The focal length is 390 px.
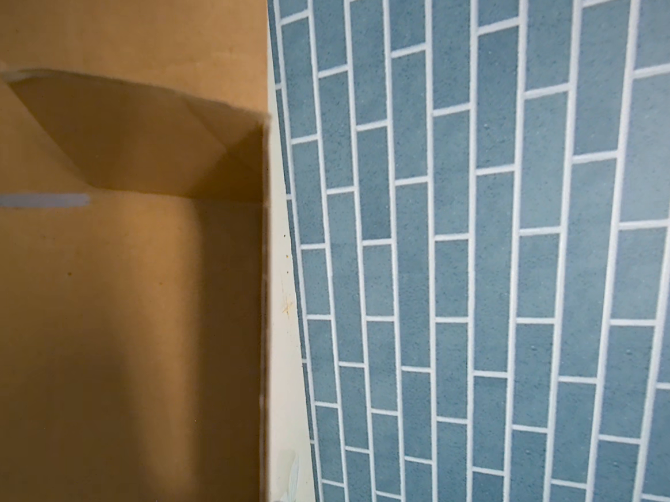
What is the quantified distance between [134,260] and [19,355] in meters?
0.048

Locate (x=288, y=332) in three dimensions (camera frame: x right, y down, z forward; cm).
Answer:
(-6.3, 10.2, 49.9)

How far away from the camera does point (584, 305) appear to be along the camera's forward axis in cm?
46.4

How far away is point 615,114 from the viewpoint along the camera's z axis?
1.437ft

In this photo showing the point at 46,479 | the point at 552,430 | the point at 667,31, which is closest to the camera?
the point at 46,479

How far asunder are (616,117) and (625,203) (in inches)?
2.98

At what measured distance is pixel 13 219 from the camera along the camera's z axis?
4.36 inches

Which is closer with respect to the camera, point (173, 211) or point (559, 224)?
point (173, 211)

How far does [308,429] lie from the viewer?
1.864ft

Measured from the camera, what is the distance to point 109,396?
0.108 meters

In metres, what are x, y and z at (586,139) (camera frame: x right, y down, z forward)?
(0.232, -0.096, 0.446)

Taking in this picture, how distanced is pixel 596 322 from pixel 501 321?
0.278 feet

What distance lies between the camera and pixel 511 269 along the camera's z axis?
1.557 ft

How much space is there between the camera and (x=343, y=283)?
1.716 feet

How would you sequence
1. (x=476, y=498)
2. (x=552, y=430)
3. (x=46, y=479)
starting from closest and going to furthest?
(x=46, y=479) < (x=552, y=430) < (x=476, y=498)

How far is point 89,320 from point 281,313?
377 mm

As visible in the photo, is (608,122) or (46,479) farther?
(608,122)

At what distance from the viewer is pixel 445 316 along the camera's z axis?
498mm

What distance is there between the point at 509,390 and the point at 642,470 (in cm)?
14.8

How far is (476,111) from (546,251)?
0.155 m

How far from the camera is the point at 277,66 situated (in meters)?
0.505

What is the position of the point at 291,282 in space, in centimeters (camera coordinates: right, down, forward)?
(-6.0, 4.1, 51.5)

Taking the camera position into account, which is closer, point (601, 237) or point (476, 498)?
point (601, 237)
